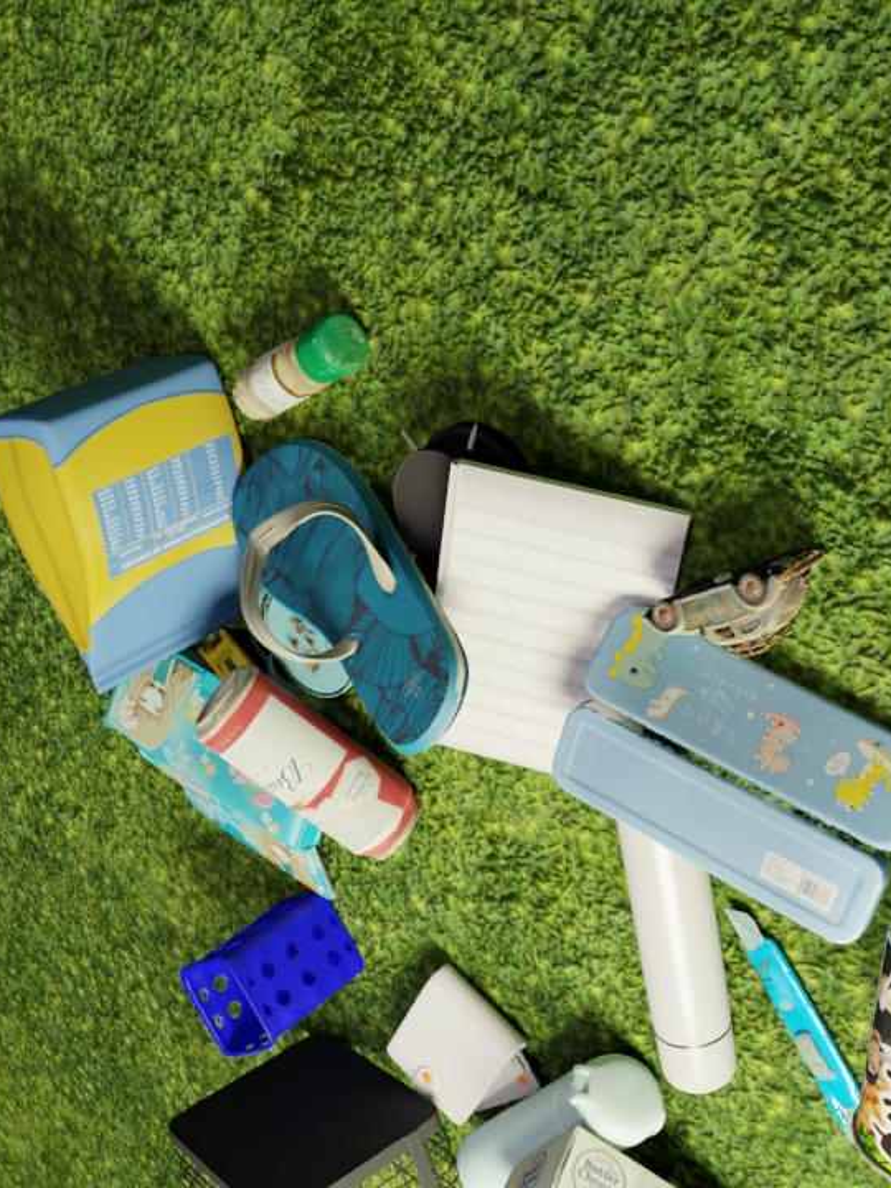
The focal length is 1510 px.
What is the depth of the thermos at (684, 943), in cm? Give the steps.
Edges: (660, 843), (704, 1093)
Real span across the view: about 16.3 cm
Span in the image = sqrt((704 - 660)^2 + (1093 - 843)^2) = 254 px
Distance from the camera = focal length * real span / span in the image = 1510 * 16.3 / 254 = 96.9 cm
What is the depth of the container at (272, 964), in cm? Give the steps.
Edges: (204, 1025), (346, 927)
Real span across the view: about 14.2 cm
Span in the image = sqrt((346 - 204)^2 + (1025 - 927)^2) = 173 px
Distance from the camera = focal length * real span / span in the image = 1510 * 14.2 / 173 = 123.9 cm
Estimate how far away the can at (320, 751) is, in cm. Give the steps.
Edges: (212, 693), (406, 839)
Real span across the view: about 17.7 cm
Span in the image = sqrt((406 - 212)^2 + (839 - 693)^2) = 243 px
Distance from the camera = focal length * real span / span in the image = 1510 * 17.7 / 243 = 110.0 cm
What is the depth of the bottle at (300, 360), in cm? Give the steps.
Edges: (234, 403), (365, 331)
Real span across the view: about 10.0 cm
Span in the image = sqrt((365 - 234)^2 + (403 - 331)^2) = 149 px
Distance from the camera = focal length * real span / span in the image = 1510 * 10.0 / 149 = 101.3 cm
